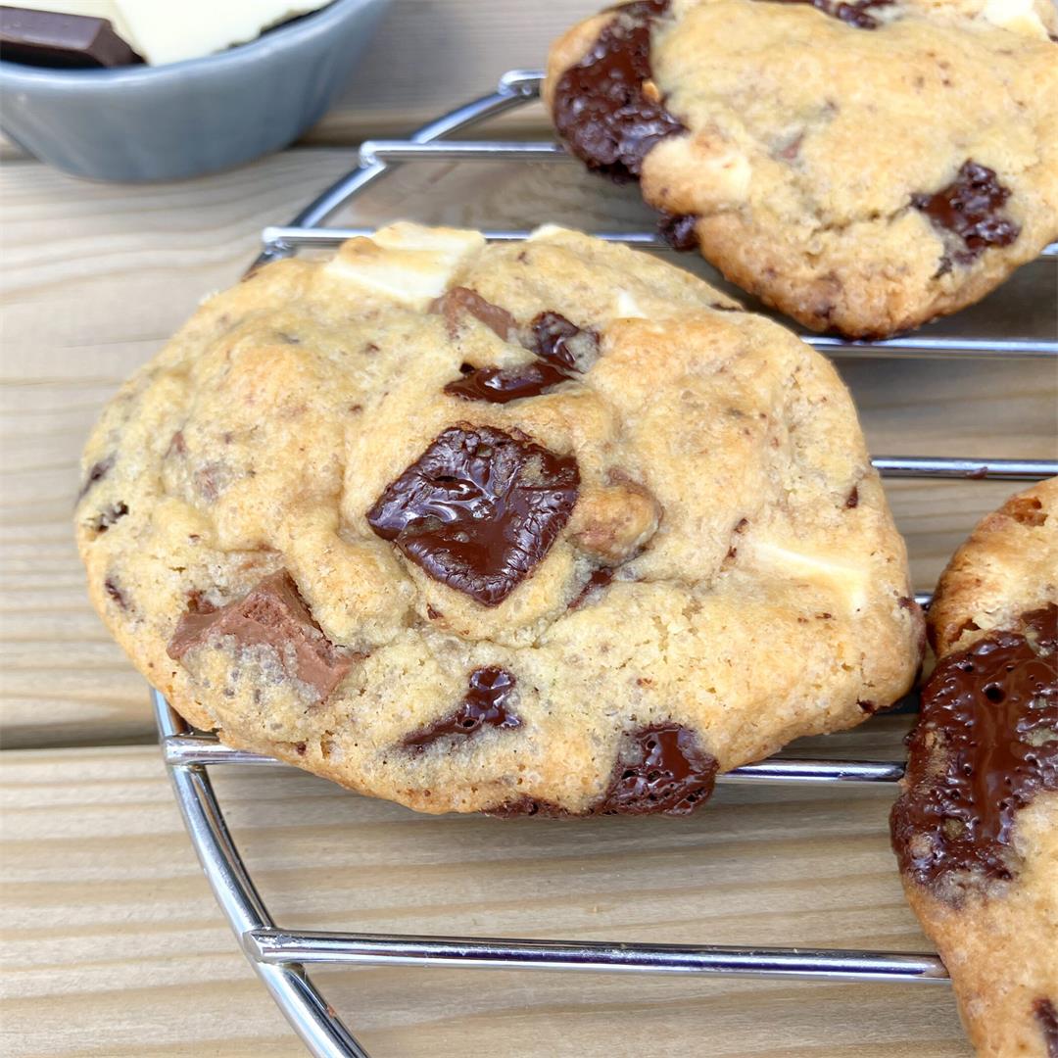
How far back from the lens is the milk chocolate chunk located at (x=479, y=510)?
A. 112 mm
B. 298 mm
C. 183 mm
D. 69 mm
C
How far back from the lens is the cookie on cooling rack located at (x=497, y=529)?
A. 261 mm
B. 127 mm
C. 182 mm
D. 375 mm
C
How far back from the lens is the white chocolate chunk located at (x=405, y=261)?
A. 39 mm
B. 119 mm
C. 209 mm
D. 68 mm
C
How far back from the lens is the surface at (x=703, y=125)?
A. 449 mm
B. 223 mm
B
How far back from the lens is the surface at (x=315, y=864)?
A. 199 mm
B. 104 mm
A
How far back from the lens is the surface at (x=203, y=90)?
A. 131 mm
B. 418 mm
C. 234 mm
C
